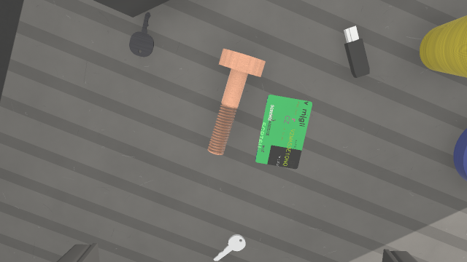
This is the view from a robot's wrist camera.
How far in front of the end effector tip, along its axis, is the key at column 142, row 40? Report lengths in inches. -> 10.3
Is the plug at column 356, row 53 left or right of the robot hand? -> right
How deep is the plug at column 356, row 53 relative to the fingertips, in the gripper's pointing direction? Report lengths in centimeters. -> 25.1
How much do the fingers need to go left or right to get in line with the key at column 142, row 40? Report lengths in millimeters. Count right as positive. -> -113
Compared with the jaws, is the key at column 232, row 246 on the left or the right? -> left
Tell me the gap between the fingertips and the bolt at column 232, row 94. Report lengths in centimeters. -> 23.3
